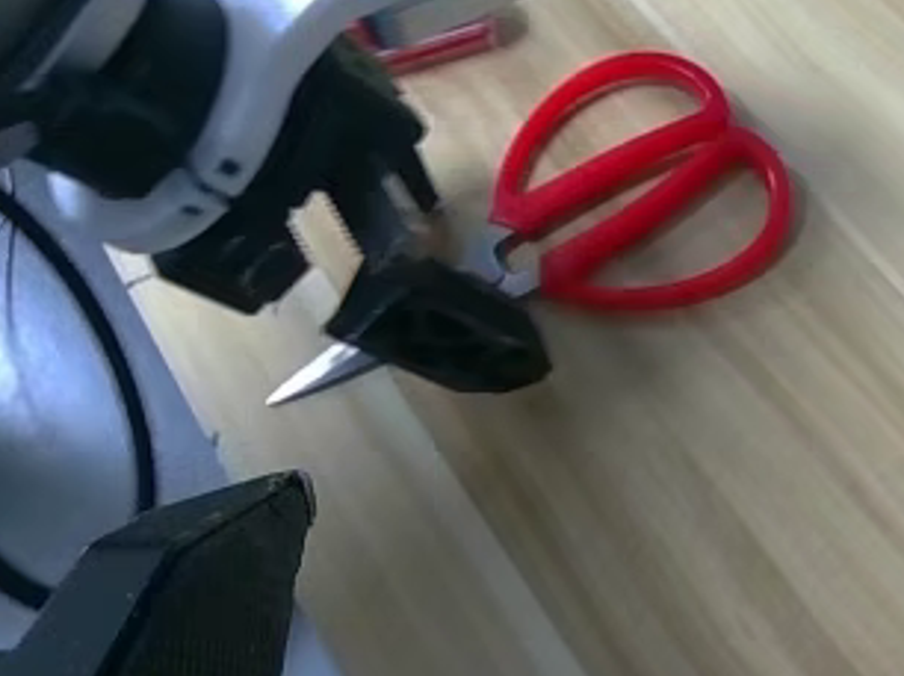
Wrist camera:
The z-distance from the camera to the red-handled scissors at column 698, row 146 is 14in.
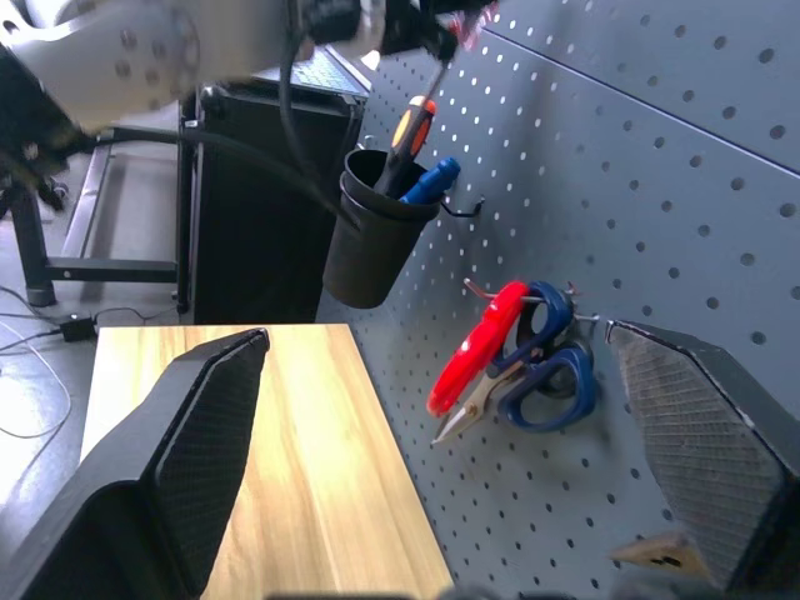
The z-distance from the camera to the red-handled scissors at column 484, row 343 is 11in.
